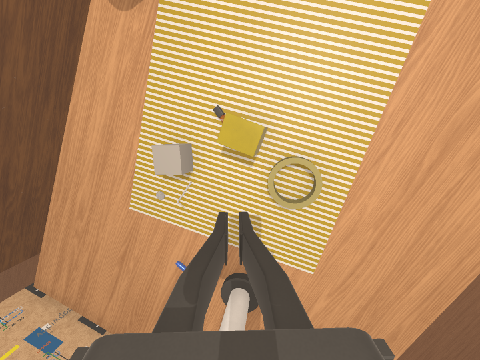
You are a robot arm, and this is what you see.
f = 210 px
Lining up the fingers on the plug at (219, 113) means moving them 2.5 centimeters left and 7.4 centimeters up.
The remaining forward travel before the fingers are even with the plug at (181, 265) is 26.9 centimeters.
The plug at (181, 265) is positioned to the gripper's left.
